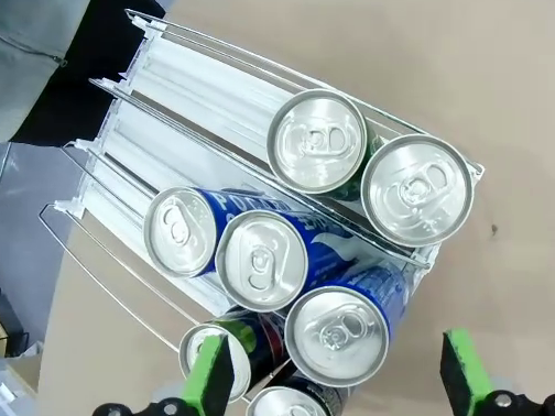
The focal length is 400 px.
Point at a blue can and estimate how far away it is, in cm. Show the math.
Location: (339, 329)
Endpoints: (299, 298), (392, 337)
Size in the image = sqrt((392 - 299)^2 + (337 - 298)^2) = 101 px
True size ≈ 4.9 cm
Distance = focal length * true size / size in the image = 400 * 4.9 / 101 = 19.4 cm
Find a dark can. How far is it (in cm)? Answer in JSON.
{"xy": [256, 335], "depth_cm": 23.5}
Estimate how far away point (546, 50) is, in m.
0.29
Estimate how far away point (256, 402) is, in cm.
21.2
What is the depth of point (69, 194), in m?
1.54
